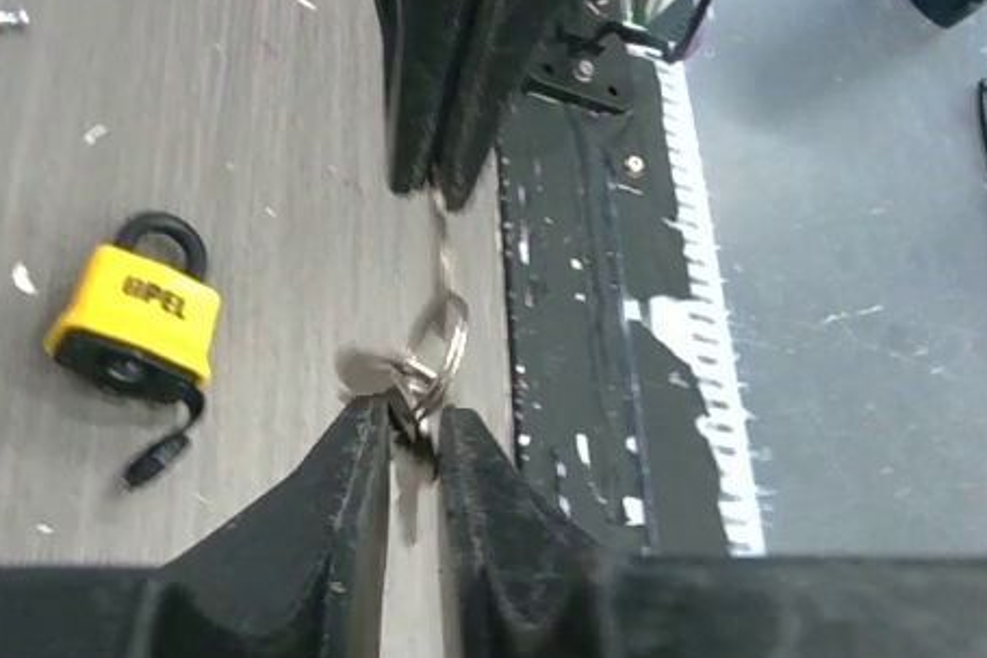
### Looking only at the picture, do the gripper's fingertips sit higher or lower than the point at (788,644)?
higher

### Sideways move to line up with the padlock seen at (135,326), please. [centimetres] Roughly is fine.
9 centimetres to the left

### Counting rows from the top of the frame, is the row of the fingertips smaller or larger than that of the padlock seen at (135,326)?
larger

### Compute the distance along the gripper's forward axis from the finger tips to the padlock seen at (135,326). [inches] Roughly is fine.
4 inches

